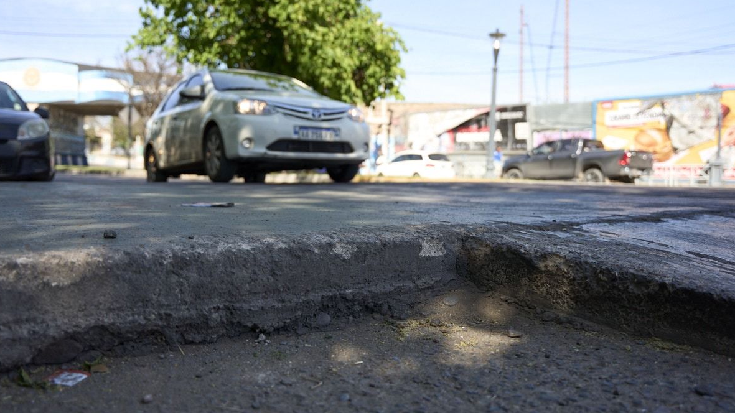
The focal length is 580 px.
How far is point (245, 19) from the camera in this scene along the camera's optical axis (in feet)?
40.8

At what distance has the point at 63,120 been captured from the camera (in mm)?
44247

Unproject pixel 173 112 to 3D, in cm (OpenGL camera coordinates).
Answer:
(-265, 128, -791)

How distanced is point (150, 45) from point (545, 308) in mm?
12758

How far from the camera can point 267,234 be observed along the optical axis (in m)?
2.04

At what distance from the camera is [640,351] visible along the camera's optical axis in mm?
1660

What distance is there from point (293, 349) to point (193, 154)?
6187 mm

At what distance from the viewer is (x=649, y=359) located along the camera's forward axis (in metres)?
1.60

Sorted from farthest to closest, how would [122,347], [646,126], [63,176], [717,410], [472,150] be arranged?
[472,150] → [646,126] → [63,176] → [122,347] → [717,410]

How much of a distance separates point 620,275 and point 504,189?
5.49 m

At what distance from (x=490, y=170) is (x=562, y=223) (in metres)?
15.4

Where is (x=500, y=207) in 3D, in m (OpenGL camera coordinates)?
(0.87, -0.01, -3.80)

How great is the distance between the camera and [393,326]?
1.89 m

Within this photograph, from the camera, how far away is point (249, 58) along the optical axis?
1329 cm

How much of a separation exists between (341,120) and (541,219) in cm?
449

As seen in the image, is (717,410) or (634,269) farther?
(634,269)

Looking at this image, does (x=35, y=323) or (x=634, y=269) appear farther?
(x=634, y=269)

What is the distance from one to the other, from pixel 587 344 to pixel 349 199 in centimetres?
275

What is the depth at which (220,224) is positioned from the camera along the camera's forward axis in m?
2.39

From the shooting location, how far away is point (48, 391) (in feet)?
4.50

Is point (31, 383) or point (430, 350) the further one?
point (430, 350)

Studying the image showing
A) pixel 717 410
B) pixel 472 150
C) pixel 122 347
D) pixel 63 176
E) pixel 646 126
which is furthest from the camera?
pixel 472 150

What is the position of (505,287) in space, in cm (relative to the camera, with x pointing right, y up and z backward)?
(49, -29, -206)
